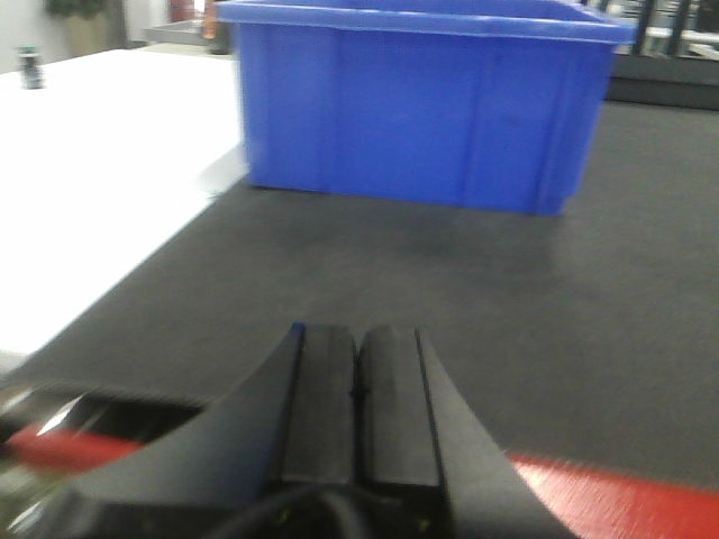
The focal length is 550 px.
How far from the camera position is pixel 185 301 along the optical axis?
1.242ft

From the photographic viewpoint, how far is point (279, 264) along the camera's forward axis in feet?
1.402

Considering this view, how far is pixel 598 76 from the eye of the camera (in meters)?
0.459

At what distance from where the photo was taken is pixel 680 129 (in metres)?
0.900

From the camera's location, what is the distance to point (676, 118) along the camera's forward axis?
0.985 m

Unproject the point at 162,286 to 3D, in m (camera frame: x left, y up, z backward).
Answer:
(0.131, -0.030, -0.395)

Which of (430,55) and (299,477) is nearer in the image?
(299,477)

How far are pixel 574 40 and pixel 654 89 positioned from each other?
0.812m

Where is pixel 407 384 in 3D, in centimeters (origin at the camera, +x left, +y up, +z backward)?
(-1.1, -2.5, -9.8)

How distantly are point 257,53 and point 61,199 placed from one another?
25.4 cm

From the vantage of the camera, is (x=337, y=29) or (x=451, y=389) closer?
(x=451, y=389)

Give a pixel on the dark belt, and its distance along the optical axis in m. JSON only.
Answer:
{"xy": [449, 271], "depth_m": 0.428}

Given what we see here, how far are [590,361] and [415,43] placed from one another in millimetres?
285

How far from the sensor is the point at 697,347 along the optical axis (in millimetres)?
353

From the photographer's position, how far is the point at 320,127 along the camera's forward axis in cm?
51.5

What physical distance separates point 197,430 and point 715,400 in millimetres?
329

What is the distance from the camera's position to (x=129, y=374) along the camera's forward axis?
12.29 inches

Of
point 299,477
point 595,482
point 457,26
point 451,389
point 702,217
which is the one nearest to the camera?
point 299,477
